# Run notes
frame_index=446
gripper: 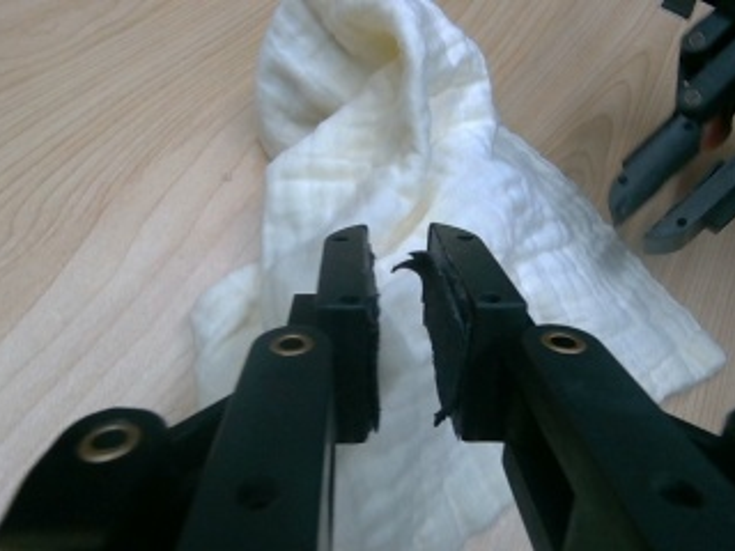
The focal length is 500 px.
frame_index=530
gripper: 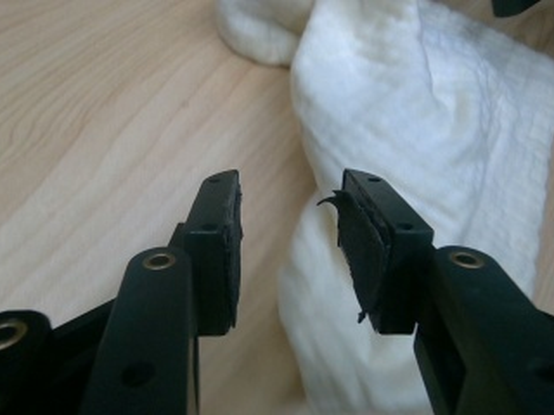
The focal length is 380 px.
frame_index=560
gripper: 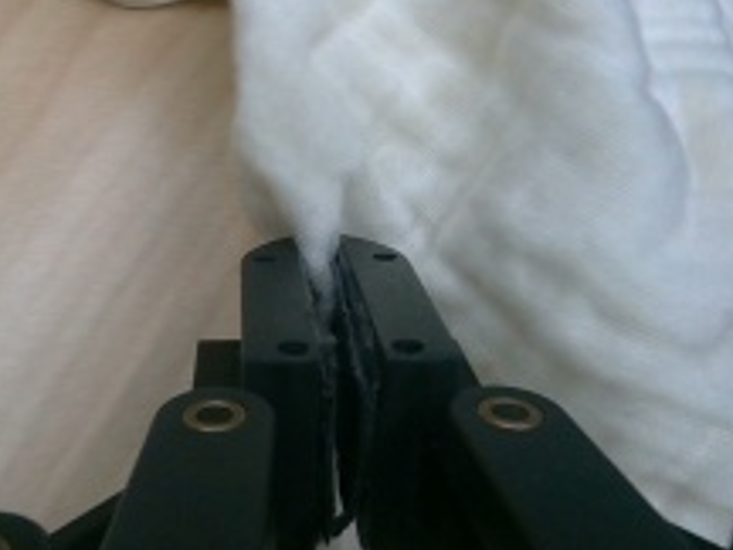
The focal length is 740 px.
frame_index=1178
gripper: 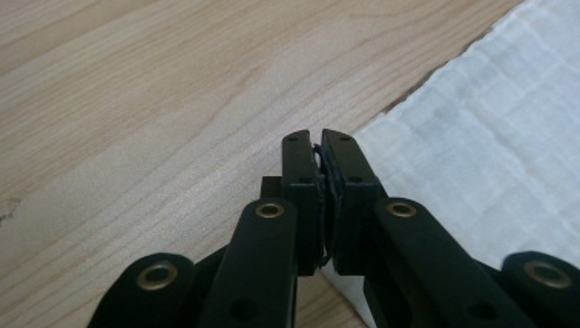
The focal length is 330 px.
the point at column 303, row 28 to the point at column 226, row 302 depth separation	3.4 in.
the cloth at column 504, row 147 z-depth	4.7 in.
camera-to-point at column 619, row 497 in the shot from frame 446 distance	1.9 in.
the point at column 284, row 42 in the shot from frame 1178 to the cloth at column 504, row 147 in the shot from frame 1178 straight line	3.7 in.
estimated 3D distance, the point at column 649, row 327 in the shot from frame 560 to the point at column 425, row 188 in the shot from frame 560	1.6 in.
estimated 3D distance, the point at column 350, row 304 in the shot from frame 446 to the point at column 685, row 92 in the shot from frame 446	6.9 in.
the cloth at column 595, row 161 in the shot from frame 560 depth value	4.9 in.
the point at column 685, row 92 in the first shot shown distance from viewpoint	7.3 in.
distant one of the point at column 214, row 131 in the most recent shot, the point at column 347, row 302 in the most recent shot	The point at column 214, row 131 in the most recent shot.
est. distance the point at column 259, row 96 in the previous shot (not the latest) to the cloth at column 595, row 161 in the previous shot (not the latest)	2.2 in.
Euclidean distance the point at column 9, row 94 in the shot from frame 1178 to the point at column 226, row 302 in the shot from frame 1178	5.5 in.
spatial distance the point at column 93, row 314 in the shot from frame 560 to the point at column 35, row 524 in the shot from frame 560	2.4 in.
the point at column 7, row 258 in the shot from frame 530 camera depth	5.5 in.
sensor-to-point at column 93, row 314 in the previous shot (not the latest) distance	4.6 in.
